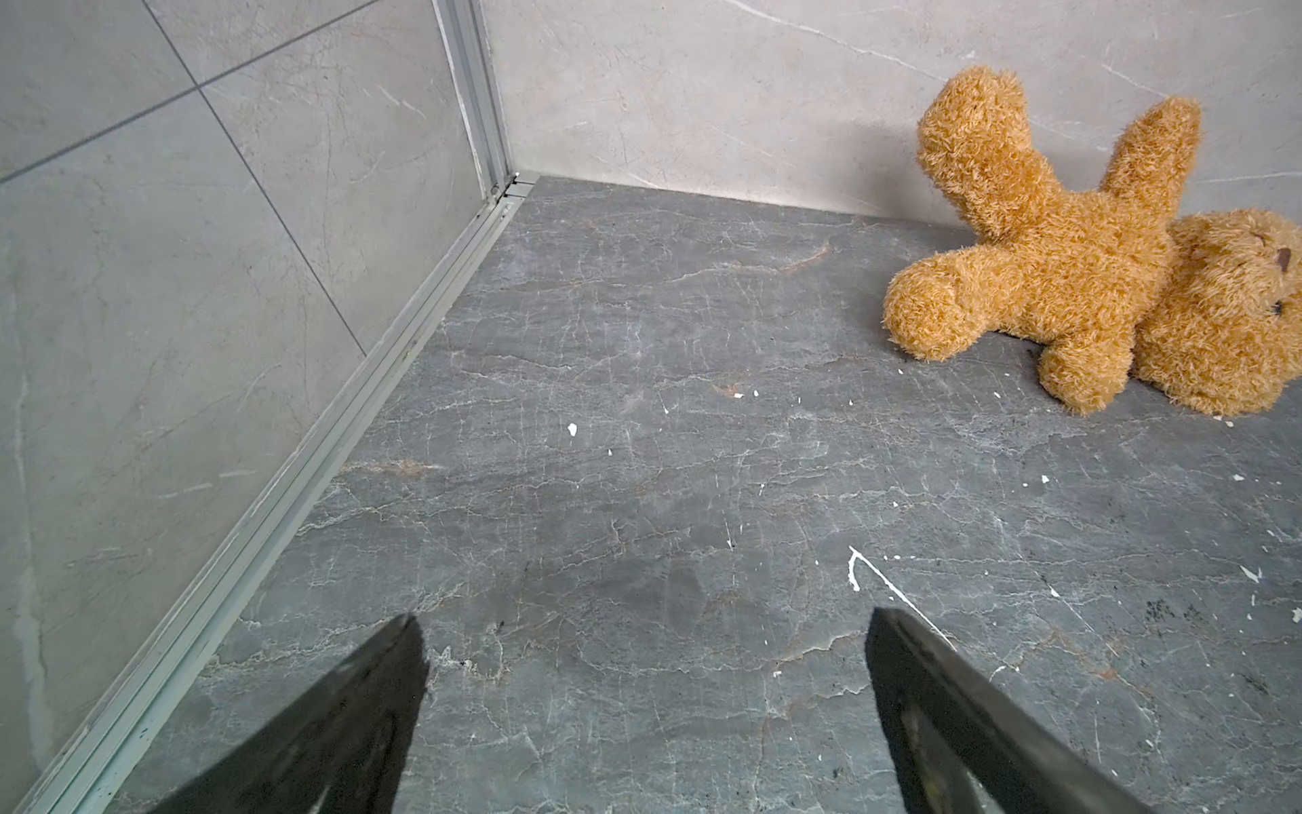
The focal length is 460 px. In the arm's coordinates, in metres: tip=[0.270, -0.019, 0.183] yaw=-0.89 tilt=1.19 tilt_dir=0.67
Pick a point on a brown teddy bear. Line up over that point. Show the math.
Brown teddy bear: pixel (1064, 273)
Spot straight below the gripper: (645, 744)
Offset right in the picture: about 0.313 m
Offset up in the picture: about 0.260 m
Picture right, in the arm's axes = (cos(yaw), sin(yaw)) = (cos(-0.89), sin(-0.89)) = (0.629, -0.777)
Picture up, in the arm's axes = (-sin(yaw), cos(yaw)) = (0.777, 0.629)
Move = offset right * picture right + offset up * picture up = 0.313 * (0.629, -0.777) + 0.260 * (0.777, 0.629) = (0.399, -0.080) m
Goal = tip + move = (0.270, -0.019) + (0.399, -0.080) = (0.669, -0.099) m
Length of the move = sqrt(0.399^2 + (-0.080)^2) = 0.407 m
Lined up before moving (within 0.02 m)? 0.407 >= 0.02, so no
